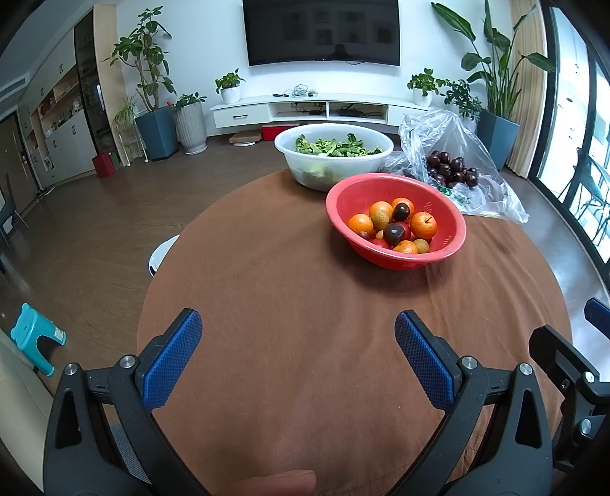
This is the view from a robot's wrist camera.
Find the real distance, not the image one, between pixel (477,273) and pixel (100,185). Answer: Approx. 306.2 centimeters.
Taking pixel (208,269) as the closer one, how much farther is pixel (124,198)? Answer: Approx. 125.2 centimeters.
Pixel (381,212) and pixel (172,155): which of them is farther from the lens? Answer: Pixel (172,155).
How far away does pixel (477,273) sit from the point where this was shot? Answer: Approx. 26.5 centimeters.
